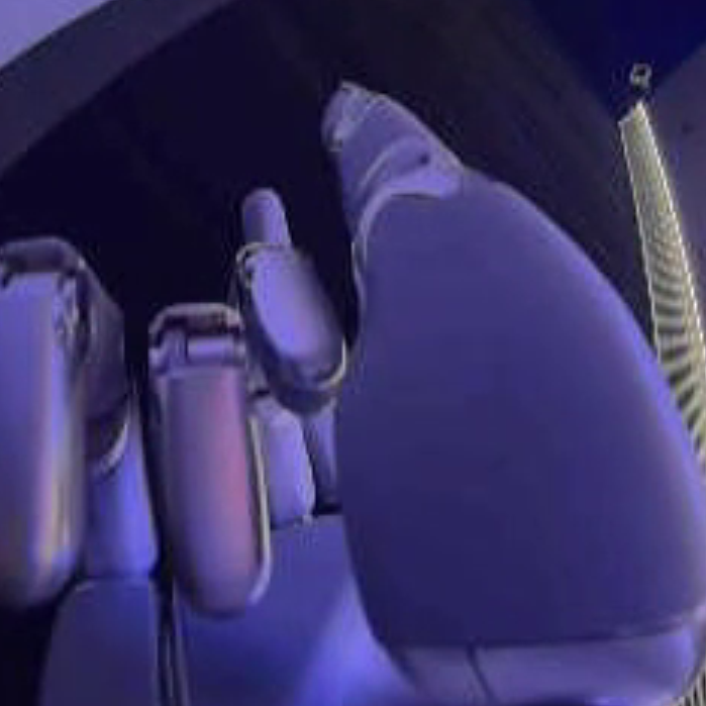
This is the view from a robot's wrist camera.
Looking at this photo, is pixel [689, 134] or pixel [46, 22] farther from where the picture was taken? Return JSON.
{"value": "pixel [689, 134]"}
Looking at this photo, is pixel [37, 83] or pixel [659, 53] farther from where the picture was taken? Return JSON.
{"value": "pixel [659, 53]"}
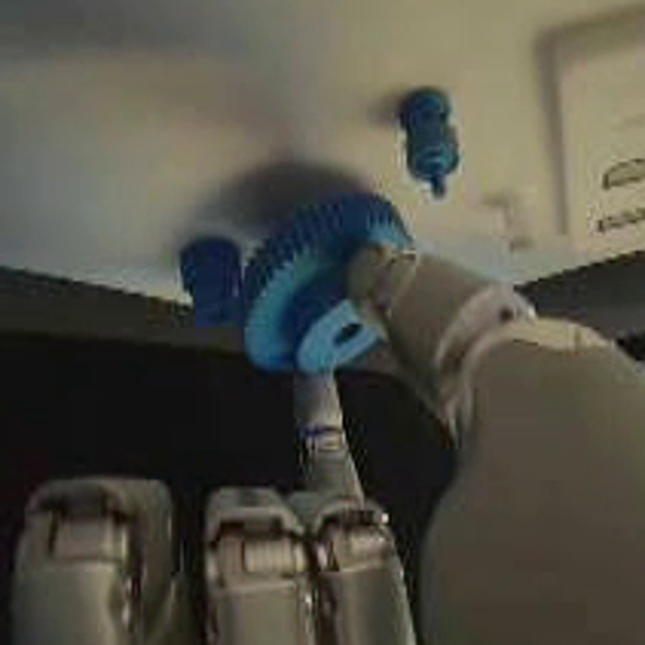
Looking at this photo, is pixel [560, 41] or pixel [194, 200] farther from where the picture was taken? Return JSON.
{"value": "pixel [194, 200]"}
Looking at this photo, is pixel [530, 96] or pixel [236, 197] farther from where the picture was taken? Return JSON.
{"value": "pixel [236, 197]"}
